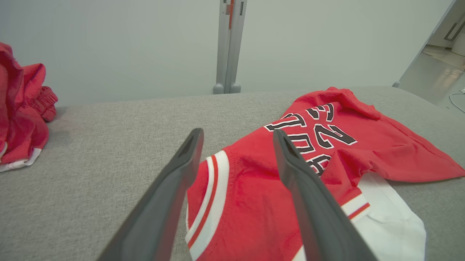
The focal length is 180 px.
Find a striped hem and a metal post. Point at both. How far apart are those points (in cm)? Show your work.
Striped hem: pixel (214, 202), depth ≈ 13.5 cm
Metal post: pixel (224, 44), depth ≈ 57.0 cm
Gap in the image plane ≈ 32.0 cm
Depth gap = 57.0 - 13.5 = 43.5 cm
Straight-line distance = √(gap in the image plane² + depth gap²) = √(32.0² + 43.5²) = 54.0 cm
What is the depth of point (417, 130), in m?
0.324
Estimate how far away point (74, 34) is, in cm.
43.9
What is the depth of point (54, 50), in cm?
44.6
